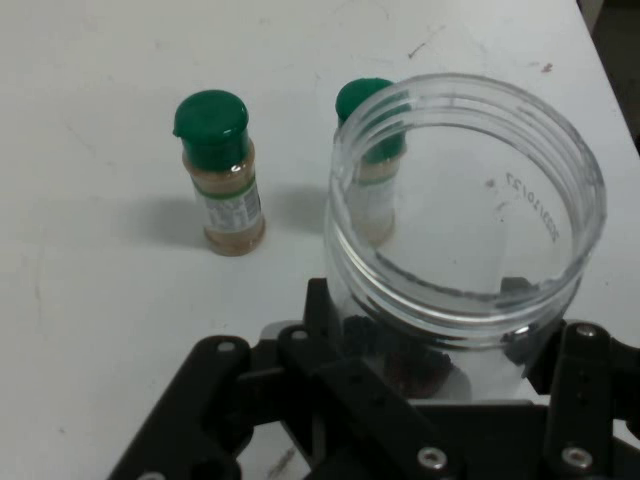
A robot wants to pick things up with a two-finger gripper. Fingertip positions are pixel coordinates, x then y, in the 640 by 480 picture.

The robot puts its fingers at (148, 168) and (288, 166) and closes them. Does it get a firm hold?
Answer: Yes

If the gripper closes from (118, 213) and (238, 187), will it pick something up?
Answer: No

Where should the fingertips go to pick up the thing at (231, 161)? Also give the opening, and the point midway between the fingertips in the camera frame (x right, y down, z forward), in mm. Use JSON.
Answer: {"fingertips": [[161, 166], [274, 145]], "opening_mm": 60, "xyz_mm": [-54, -44, 322]}

